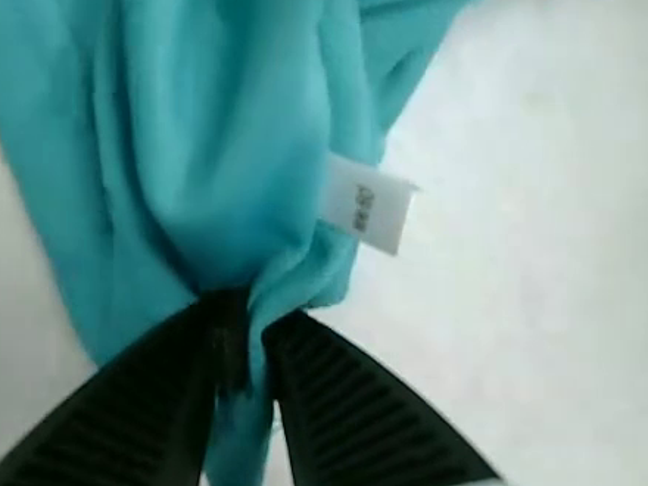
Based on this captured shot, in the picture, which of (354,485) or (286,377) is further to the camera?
(286,377)

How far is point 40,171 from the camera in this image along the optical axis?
122mm

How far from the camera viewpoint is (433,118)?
4.71 inches

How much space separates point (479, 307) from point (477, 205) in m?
0.02

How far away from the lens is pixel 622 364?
132 millimetres

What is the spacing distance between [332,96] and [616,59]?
48 millimetres

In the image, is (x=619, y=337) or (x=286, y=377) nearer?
(x=286, y=377)

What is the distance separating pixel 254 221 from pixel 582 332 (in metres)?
0.07

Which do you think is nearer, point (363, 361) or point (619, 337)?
point (363, 361)

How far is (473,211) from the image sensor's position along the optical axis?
0.12 m

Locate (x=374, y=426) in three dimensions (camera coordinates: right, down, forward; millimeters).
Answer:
(7, 26, 95)

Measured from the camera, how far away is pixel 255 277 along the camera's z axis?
125mm

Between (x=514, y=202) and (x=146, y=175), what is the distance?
0.219 ft

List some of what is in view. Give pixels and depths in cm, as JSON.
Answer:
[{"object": "teal shirt", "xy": [212, 80], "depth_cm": 11.7}]

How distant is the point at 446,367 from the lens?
0.13 meters

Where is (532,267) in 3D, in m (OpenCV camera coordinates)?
(0.039, 0.004, 0.127)

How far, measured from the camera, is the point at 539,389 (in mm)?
134

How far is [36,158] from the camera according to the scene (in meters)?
0.12
